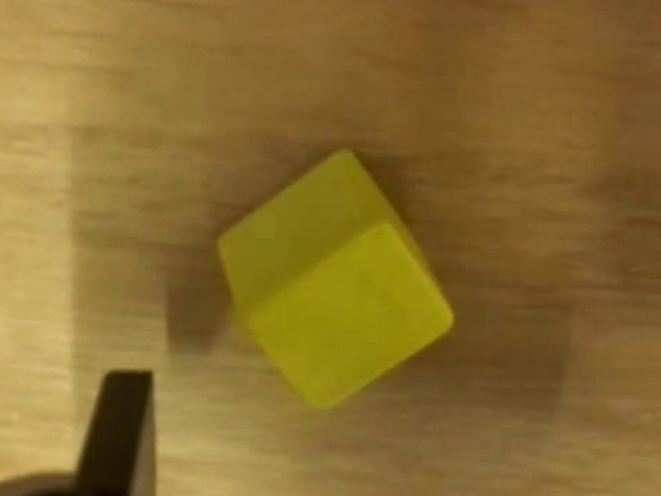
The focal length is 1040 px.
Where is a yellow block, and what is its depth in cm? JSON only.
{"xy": [331, 291], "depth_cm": 15.7}
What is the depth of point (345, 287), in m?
0.156
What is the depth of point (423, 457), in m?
0.189
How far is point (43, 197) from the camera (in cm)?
17.9
